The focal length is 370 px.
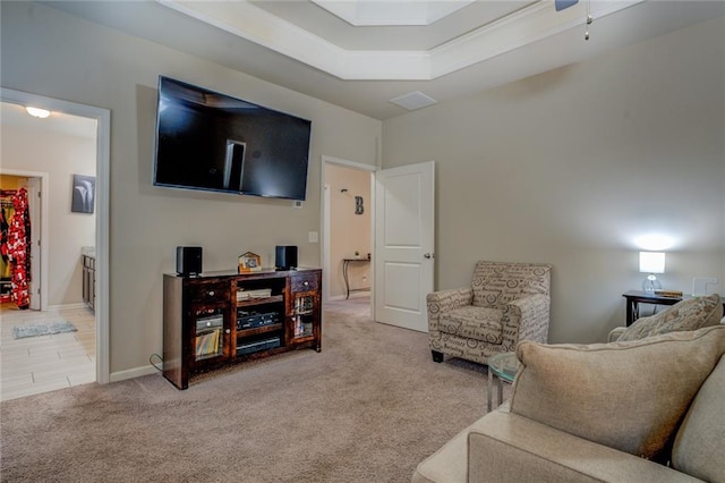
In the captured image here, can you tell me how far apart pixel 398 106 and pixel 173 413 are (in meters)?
3.72

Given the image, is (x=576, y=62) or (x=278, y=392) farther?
(x=576, y=62)

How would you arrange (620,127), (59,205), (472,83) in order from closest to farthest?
(620,127) < (472,83) < (59,205)

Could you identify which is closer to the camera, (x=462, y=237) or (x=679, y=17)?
(x=679, y=17)

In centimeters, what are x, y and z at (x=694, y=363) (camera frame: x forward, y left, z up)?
(88, -79, -29)

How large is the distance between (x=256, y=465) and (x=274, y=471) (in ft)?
0.35

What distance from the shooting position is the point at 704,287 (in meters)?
2.69

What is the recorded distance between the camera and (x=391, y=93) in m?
3.97

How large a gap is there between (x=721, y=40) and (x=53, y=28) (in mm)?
4724

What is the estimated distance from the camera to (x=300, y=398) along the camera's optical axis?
99.6 inches

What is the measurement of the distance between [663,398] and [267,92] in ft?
12.5

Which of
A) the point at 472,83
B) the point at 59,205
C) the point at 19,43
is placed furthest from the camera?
the point at 59,205

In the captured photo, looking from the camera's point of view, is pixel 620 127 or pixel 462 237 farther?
pixel 462 237

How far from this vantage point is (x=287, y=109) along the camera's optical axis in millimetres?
3885

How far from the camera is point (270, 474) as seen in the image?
1721 mm

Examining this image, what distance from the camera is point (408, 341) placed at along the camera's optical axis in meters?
3.92

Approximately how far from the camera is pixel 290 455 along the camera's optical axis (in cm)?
188

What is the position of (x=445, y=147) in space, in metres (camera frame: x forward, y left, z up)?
(4.30, -0.97, 1.09)

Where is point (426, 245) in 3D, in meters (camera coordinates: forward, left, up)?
(4.33, -0.75, -0.05)

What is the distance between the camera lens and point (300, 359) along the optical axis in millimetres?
3334

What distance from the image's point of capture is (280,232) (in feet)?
12.6

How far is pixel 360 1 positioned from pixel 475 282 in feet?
8.87

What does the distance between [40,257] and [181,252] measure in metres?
4.12
